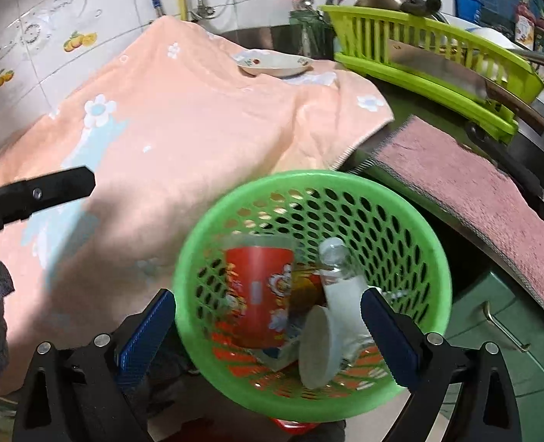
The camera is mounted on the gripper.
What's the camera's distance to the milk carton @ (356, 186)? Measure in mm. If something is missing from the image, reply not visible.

not visible

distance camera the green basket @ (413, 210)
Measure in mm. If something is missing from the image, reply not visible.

~229 mm.

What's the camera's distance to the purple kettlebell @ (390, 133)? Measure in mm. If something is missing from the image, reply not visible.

not visible

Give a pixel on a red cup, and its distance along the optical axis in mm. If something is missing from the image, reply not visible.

(257, 290), 218 mm

